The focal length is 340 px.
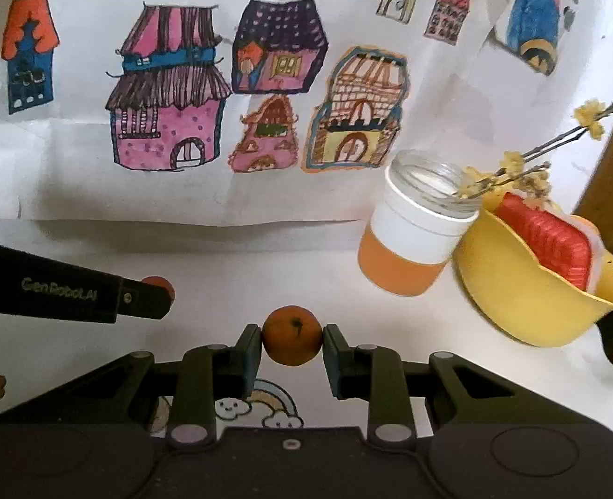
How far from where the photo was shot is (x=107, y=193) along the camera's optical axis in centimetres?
20.9

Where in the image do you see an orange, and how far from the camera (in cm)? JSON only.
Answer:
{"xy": [291, 335], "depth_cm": 13.9}

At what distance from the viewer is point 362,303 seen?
0.918 feet

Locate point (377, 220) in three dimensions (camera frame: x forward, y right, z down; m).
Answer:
(0.280, 0.058, -0.024)

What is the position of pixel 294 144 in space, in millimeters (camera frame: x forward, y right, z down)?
(237, -8, -73)

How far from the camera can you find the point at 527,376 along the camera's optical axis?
0.251 m

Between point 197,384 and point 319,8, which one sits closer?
point 197,384

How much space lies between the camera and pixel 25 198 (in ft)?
0.594

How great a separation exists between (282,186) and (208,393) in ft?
0.667

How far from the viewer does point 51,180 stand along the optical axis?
0.187m

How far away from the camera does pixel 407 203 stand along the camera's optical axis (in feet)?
0.806

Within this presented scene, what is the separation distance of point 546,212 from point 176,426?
0.330m

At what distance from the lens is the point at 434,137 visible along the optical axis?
0.287 metres

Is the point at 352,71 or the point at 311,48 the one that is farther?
the point at 352,71

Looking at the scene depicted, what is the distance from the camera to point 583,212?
33.7 centimetres

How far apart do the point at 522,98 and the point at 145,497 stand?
16.10 inches

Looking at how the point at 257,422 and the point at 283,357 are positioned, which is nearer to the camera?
the point at 283,357

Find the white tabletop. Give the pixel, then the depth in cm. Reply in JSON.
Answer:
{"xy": [269, 264], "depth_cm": 28.8}

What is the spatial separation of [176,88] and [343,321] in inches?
7.87
